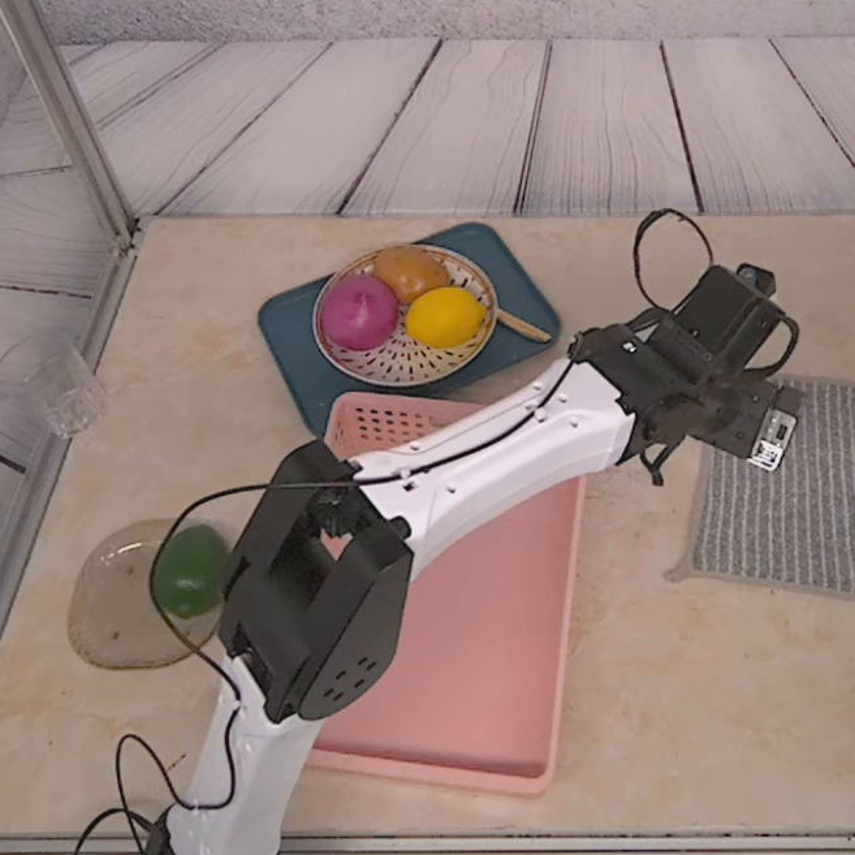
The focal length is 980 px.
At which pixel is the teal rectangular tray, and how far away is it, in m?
(513, 290), 1.154 m
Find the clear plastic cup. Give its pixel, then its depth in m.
(50, 372), 1.048 m
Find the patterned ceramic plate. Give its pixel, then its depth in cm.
(404, 362), 108.3 cm
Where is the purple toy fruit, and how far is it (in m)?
(357, 311), 1.057 m
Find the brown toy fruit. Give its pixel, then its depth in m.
(411, 272), 1.110 m
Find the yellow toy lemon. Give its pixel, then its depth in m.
(449, 316), 1.080 m
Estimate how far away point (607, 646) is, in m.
0.894
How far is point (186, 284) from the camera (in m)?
1.185
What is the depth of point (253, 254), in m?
1.220
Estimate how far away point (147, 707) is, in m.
0.858
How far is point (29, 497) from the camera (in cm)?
104.4
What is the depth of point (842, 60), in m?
1.100
